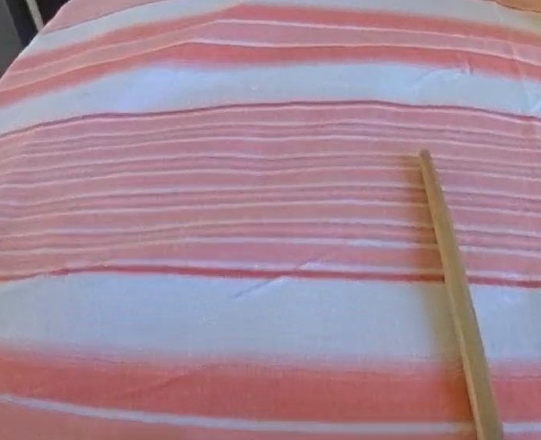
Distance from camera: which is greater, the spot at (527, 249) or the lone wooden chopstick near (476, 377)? the spot at (527, 249)
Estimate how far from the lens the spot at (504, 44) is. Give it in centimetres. 21.0 cm
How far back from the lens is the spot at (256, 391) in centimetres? 12.2 cm
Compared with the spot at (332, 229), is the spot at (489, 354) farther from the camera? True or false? false
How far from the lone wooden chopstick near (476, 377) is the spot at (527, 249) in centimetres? 4.9 cm
